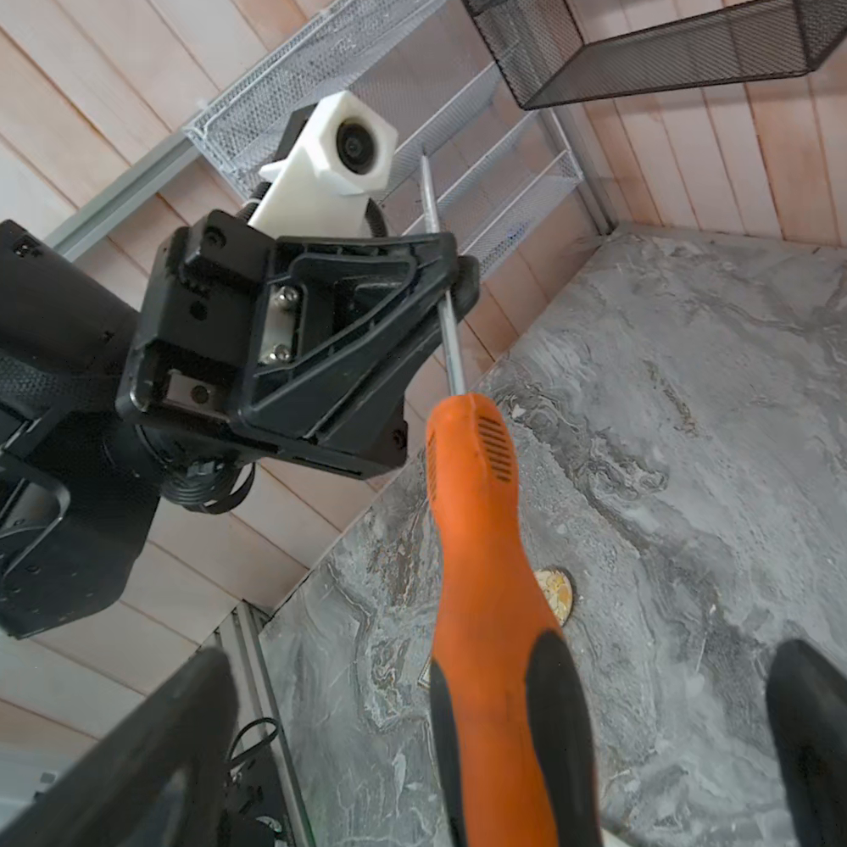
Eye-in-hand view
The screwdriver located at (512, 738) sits 1.3 cm from the gripper's fingertips.
